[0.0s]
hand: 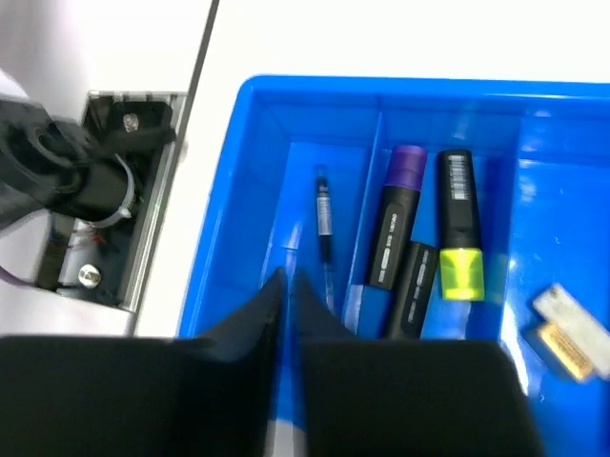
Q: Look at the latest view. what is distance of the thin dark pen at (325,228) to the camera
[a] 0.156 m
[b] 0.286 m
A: [b]
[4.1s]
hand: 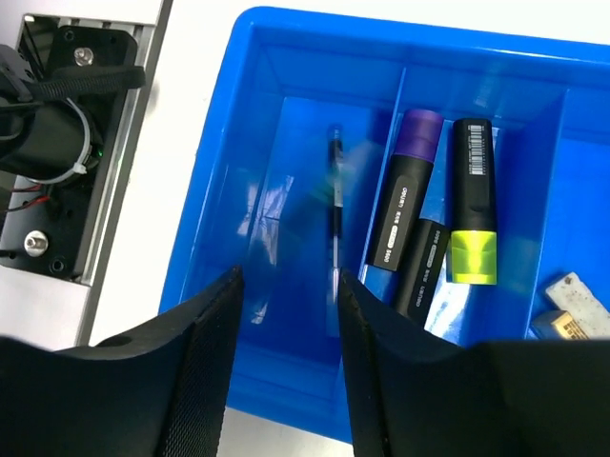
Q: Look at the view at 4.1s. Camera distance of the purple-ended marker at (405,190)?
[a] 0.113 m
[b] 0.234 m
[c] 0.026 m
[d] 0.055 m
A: [b]
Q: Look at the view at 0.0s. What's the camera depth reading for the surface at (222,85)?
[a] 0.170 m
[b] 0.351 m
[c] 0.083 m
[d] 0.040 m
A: [b]
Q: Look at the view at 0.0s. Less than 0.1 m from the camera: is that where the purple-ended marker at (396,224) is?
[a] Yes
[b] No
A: [b]
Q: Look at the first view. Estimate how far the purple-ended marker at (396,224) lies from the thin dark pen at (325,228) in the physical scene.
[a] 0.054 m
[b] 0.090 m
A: [a]
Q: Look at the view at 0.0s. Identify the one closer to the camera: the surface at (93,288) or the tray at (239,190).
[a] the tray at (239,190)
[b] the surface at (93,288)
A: [a]
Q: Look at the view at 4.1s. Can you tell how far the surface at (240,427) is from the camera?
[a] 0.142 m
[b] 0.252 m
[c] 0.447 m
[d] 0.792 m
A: [b]
